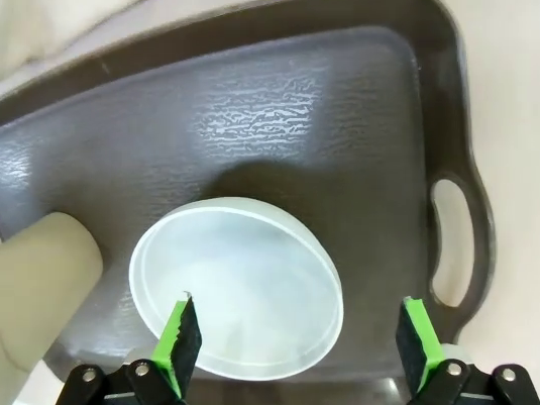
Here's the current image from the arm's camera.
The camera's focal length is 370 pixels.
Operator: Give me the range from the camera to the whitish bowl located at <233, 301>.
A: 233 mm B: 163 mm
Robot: A
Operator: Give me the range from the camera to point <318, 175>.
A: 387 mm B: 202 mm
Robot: B
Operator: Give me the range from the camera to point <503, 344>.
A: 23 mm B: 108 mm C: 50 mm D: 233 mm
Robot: D
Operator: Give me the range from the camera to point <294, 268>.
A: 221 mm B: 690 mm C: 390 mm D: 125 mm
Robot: A
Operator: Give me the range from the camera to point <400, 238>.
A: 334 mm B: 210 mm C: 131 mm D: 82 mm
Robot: B
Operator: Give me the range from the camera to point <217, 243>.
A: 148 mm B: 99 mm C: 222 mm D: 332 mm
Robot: C
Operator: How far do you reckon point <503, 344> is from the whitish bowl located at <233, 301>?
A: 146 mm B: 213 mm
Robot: B
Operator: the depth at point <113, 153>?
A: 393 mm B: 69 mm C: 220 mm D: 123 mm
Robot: C
